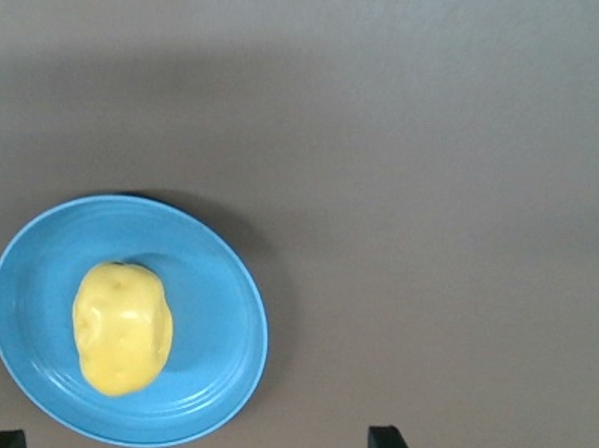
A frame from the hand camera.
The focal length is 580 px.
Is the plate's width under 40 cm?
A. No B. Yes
B
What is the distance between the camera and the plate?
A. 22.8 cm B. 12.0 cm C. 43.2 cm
C
